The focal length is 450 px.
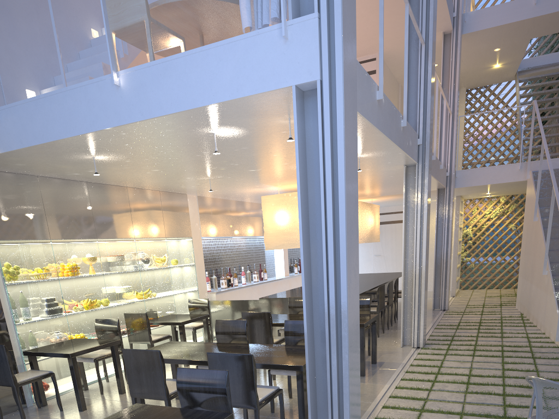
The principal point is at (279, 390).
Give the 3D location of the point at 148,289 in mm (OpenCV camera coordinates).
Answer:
(-971, -743, 3336)

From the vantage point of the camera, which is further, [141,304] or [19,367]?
[141,304]

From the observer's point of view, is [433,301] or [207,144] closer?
[207,144]

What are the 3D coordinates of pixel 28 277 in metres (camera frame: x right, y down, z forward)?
(-1.38, -0.62, 2.47)

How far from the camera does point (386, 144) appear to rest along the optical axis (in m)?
2.29

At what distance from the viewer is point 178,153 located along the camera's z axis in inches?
85.3

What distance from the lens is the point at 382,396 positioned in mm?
2313

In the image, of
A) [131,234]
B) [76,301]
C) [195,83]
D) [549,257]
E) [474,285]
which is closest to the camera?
[195,83]

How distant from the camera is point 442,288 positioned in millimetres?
4798

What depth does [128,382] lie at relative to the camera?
6.12 ft

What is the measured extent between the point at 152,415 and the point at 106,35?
1322mm

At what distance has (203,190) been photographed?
11.5 ft

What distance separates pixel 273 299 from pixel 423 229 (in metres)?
1.27

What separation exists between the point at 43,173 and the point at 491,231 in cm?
578

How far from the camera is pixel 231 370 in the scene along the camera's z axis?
163cm

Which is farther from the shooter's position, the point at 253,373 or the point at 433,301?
the point at 433,301

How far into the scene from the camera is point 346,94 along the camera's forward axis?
1.33m

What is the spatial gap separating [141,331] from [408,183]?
2060mm

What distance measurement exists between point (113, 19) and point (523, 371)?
8.41 feet

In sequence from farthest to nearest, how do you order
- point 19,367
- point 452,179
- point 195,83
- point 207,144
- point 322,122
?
point 452,179
point 19,367
point 207,144
point 195,83
point 322,122

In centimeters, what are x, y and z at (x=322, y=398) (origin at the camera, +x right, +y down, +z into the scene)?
(17, 3, 171)

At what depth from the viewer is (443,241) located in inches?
183

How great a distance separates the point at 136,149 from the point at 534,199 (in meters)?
3.55
